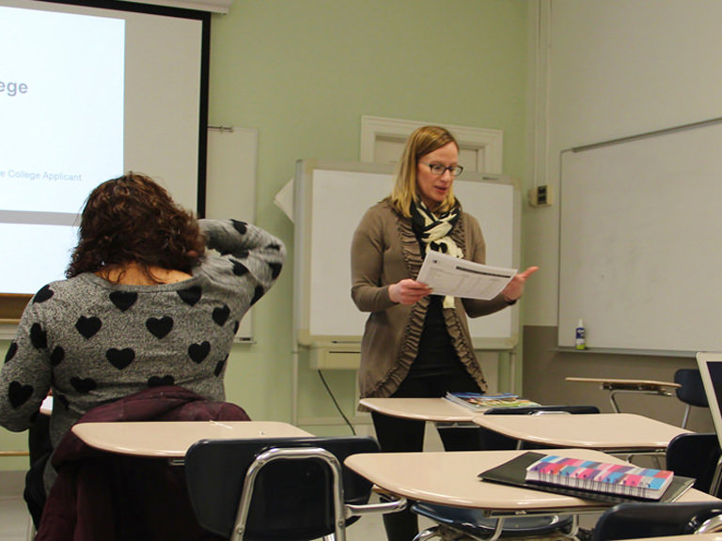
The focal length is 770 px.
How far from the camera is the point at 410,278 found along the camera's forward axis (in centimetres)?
240

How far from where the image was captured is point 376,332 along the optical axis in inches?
93.7

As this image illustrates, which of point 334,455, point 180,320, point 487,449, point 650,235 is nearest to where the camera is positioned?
point 334,455

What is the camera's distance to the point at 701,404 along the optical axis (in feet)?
11.5

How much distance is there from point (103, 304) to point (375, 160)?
3.46 meters

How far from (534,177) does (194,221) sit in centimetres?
379

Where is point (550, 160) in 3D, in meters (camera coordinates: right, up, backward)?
(1.26, 0.74, -5.13)

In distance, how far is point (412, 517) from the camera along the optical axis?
2.25 metres

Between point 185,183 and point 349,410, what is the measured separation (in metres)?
1.69

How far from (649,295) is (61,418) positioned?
341 centimetres

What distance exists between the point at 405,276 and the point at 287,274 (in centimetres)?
234

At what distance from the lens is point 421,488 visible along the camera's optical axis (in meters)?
1.20

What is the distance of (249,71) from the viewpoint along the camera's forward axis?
464cm

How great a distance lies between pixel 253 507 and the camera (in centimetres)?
149

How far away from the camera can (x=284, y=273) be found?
4.65m

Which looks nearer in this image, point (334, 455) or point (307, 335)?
point (334, 455)

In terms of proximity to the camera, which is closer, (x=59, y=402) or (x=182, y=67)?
(x=59, y=402)

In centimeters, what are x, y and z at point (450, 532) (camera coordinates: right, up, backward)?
(23, -67, -196)

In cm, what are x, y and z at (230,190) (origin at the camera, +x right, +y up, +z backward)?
(-77, 47, -454)

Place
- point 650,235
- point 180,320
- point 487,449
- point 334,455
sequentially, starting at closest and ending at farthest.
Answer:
point 334,455, point 180,320, point 487,449, point 650,235

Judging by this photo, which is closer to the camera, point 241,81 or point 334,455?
point 334,455

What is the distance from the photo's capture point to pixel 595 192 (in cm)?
470

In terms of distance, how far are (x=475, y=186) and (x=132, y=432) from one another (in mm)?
3660
